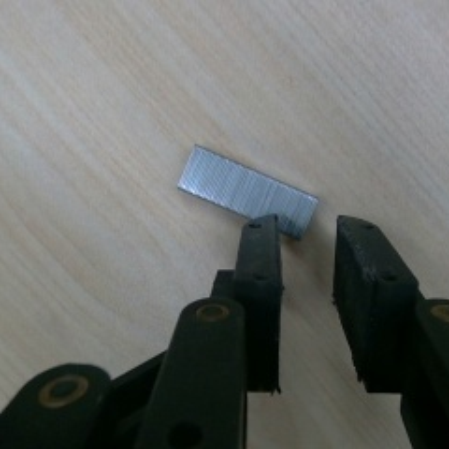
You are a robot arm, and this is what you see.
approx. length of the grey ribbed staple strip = 4 cm
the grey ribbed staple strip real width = 1 cm
